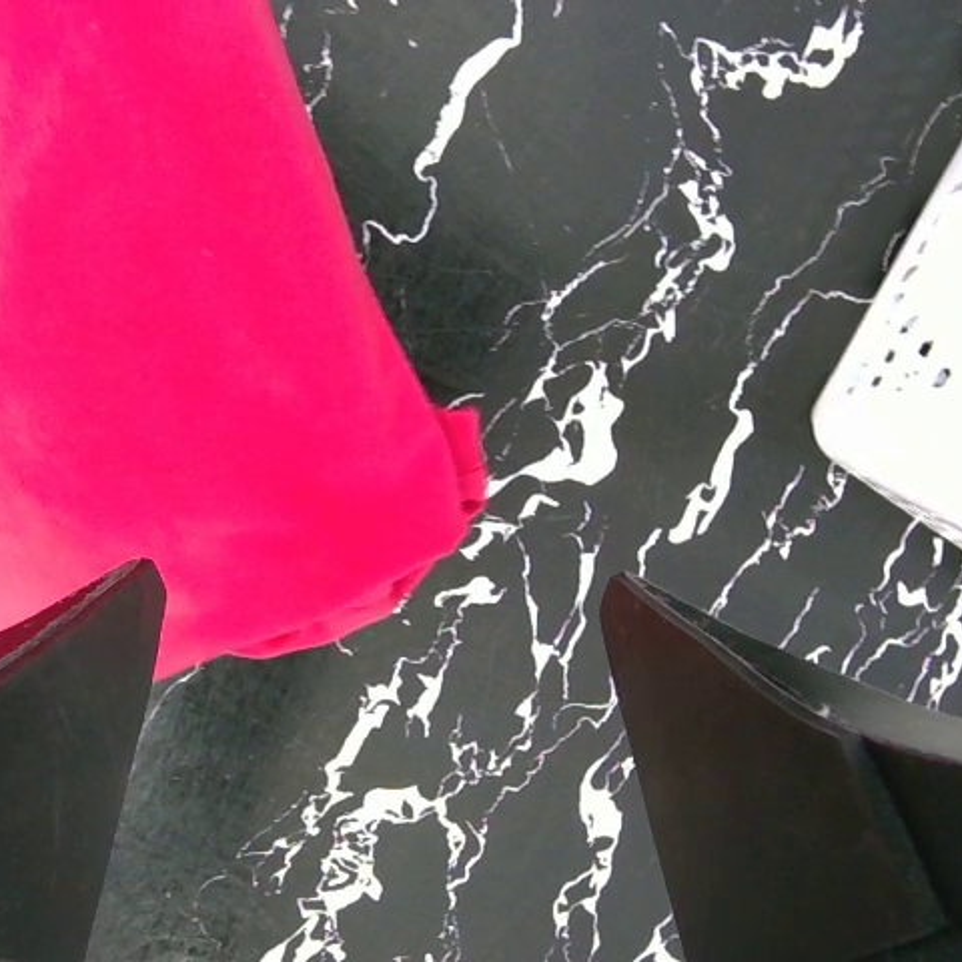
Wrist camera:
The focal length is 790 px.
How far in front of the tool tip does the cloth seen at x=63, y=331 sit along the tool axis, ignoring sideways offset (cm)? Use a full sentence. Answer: Projected onto the approach axis, the distance from the fingertips to the cloth comes to 6.5 cm.
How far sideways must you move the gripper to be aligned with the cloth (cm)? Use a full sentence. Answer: I need to move sideways to line up with the cloth, and the move is 7.3 cm to the left.
